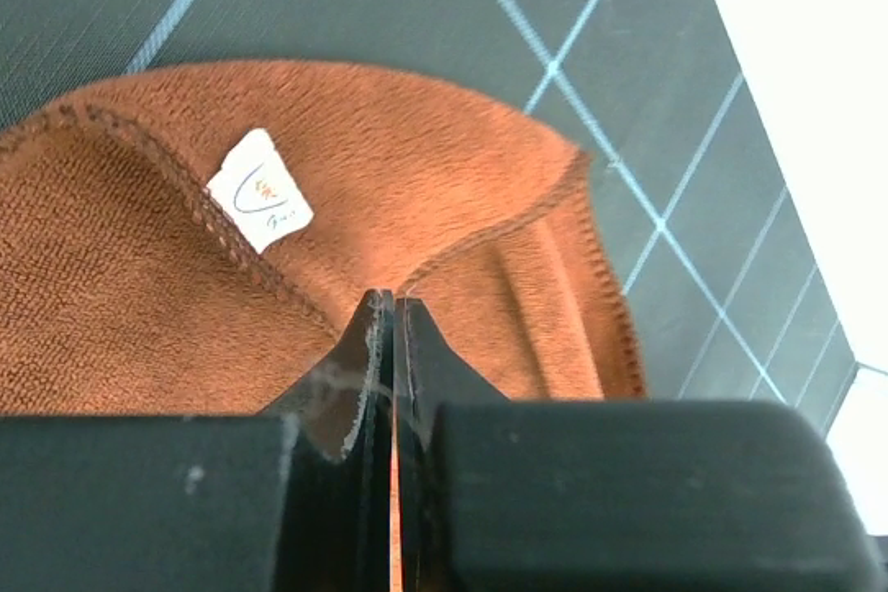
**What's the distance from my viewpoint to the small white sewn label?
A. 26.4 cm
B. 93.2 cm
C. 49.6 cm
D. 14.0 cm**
D.

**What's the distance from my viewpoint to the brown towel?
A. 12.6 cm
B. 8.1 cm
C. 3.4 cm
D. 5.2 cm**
A.

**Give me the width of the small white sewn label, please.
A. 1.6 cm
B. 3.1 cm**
A.

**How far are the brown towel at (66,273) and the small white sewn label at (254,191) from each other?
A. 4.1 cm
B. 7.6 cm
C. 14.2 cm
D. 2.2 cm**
A.

